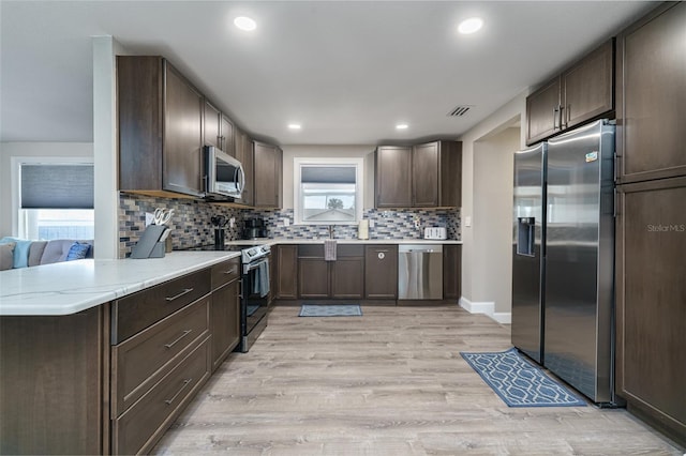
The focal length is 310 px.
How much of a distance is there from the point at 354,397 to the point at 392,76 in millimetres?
2405

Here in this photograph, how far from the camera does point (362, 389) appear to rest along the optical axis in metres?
2.11

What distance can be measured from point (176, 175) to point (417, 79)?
204cm

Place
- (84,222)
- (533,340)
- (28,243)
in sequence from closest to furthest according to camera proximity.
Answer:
(533,340) → (28,243) → (84,222)

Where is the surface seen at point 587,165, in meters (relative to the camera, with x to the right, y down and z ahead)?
(1.54, -0.39, 1.95)

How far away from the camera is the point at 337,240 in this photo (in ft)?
14.6

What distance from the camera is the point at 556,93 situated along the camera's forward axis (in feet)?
7.71

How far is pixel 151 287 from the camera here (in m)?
1.42

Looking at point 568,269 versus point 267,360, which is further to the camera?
point 267,360

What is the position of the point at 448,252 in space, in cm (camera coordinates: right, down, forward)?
(146, 33, 428)

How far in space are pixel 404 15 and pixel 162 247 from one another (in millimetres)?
2138

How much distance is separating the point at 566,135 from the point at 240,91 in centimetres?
263

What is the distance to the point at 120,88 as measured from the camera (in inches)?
80.7

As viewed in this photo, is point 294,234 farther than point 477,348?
Yes

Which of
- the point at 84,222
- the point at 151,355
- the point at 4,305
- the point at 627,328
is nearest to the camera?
the point at 4,305

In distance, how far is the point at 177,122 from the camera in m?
2.25

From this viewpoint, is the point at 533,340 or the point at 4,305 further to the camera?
the point at 533,340

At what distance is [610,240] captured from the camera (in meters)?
1.87

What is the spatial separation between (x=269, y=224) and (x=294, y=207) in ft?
1.56

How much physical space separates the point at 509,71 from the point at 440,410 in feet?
8.19

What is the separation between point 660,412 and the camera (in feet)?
5.25

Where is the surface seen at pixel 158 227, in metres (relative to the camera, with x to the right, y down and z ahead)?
(-1.29, 0.00, 2.16)

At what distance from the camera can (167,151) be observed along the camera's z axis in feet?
6.93
